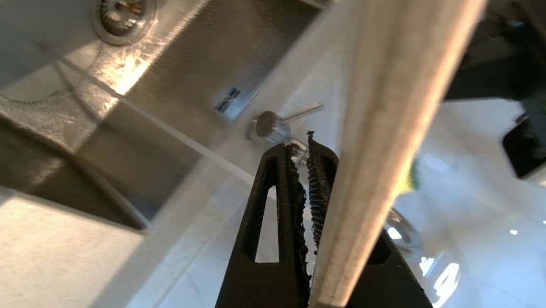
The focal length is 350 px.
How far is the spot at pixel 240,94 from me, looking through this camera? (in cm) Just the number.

62.2

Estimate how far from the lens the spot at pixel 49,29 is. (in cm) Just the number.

47.4

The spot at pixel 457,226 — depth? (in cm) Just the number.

62.6

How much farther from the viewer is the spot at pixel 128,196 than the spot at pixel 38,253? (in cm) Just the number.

20.4

